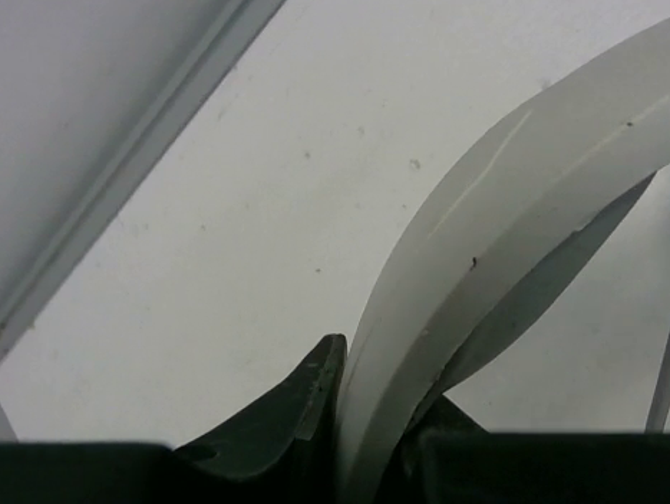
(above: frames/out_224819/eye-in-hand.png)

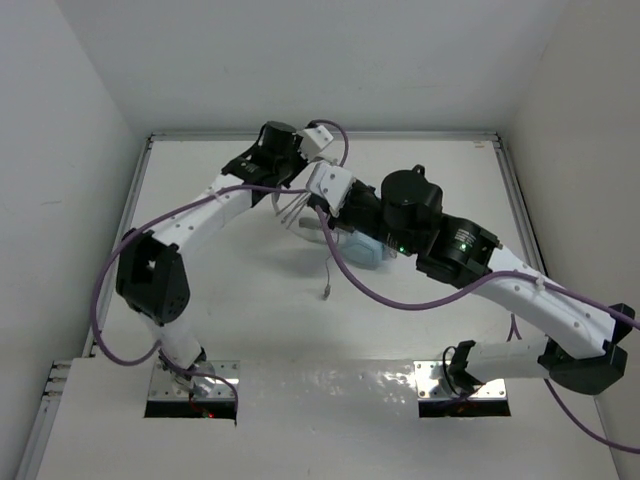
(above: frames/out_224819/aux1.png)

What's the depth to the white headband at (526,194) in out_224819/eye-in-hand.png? 6.9 centimetres, roughly.
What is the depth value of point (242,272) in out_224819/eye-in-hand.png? Depth: 42.1 centimetres.
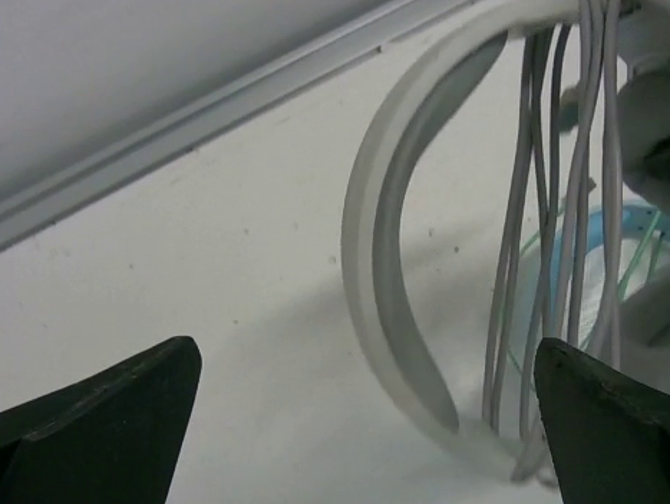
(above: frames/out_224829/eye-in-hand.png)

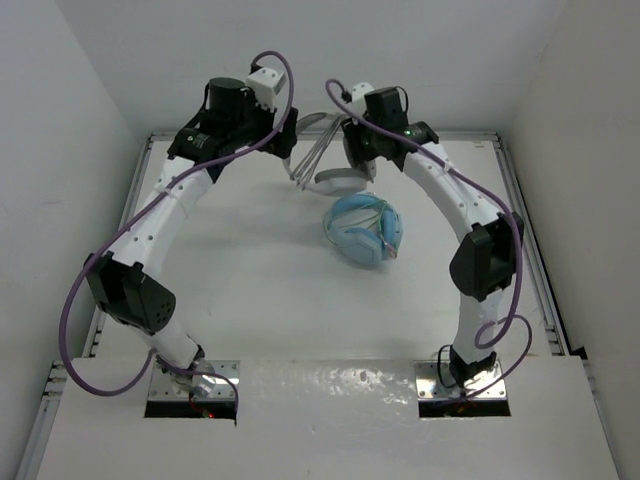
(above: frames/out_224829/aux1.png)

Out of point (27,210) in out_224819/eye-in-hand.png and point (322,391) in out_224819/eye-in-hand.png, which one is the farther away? The farther one is point (27,210) in out_224819/eye-in-hand.png.
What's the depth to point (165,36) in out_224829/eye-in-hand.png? It's roughly 51.7 centimetres from the lens.
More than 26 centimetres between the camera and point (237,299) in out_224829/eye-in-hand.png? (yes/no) yes
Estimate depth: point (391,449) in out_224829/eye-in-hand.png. Around 43.8 centimetres.
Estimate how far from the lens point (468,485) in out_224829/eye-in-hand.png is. 42.3 centimetres from the camera.
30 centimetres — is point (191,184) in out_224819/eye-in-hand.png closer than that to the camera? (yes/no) no
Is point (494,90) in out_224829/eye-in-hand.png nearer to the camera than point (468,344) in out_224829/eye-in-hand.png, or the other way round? Point (468,344) in out_224829/eye-in-hand.png is closer.
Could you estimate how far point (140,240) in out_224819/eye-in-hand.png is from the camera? Estimated at 47.7 centimetres.
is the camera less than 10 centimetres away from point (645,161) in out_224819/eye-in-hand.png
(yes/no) yes
